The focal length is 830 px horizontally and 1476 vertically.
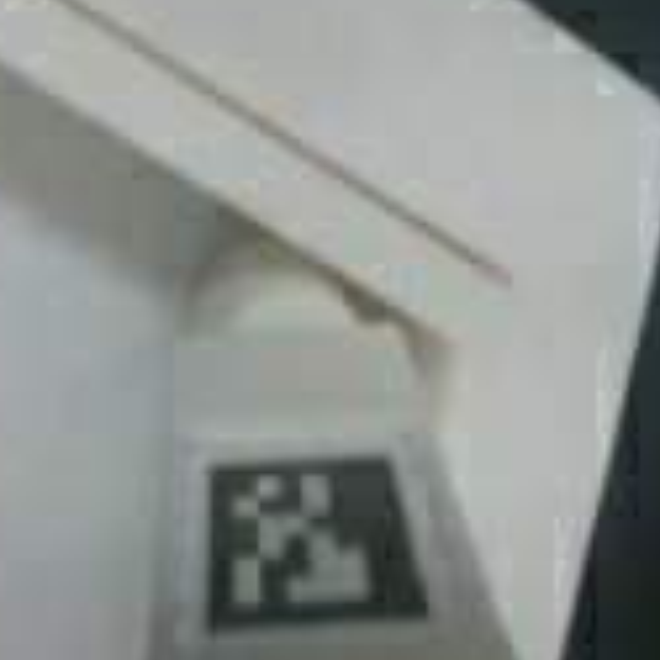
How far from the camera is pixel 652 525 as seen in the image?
16.1cm

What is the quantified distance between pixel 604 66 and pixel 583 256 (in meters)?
0.01

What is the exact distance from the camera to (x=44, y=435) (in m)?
0.13

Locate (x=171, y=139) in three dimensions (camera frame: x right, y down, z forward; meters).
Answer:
(-0.020, -0.014, 0.105)

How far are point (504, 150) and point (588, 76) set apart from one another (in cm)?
1.2

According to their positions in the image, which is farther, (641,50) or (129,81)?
(641,50)

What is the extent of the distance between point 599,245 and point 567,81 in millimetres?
14

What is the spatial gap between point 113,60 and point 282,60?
21mm

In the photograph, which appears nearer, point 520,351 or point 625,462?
point 520,351

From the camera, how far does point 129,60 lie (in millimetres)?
103

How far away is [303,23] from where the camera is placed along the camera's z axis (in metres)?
0.11

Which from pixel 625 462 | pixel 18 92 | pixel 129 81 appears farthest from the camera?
pixel 625 462

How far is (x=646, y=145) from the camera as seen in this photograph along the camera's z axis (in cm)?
11.7

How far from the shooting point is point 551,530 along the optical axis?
12.3cm

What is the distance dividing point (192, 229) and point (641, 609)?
0.10 metres

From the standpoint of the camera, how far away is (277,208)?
109 mm

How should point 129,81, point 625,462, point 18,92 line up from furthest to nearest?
point 625,462 → point 18,92 → point 129,81

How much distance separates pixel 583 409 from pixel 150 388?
0.217 feet

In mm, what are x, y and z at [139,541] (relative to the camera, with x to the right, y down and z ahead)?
(-32, 20, 137)

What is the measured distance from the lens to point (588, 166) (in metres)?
0.12

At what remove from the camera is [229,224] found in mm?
130

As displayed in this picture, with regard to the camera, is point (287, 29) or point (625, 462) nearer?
point (287, 29)

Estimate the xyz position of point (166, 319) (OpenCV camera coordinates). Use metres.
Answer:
(-0.026, -0.001, 0.133)
